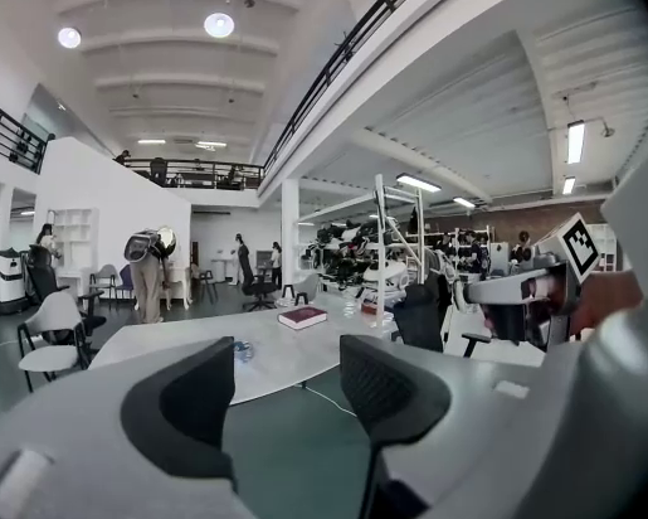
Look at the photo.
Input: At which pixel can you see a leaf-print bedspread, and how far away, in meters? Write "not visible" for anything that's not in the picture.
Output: not visible
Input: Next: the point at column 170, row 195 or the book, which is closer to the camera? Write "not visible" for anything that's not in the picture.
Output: The book
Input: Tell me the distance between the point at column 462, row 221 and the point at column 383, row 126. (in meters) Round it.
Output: ~5.0m
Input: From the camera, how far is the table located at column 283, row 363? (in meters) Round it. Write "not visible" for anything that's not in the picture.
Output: ~0.6m
